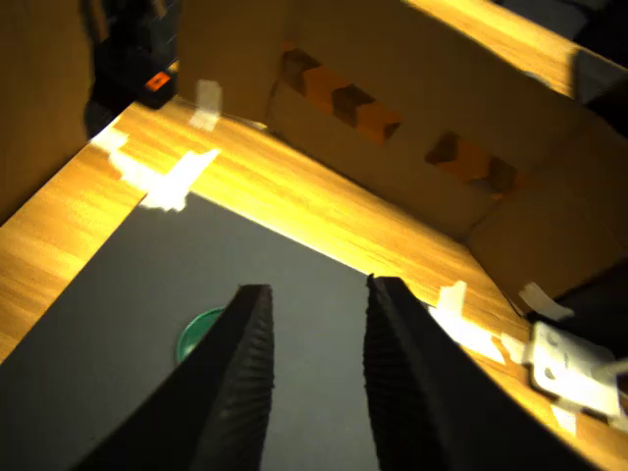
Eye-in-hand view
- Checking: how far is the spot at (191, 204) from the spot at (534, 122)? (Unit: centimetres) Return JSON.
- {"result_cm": 32.5}
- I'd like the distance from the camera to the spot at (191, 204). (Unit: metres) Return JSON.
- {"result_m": 0.590}
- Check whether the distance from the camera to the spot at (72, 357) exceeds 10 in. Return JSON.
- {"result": true}
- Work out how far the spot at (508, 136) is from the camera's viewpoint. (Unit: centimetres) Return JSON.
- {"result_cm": 53.1}
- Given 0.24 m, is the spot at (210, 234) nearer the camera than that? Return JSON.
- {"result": false}
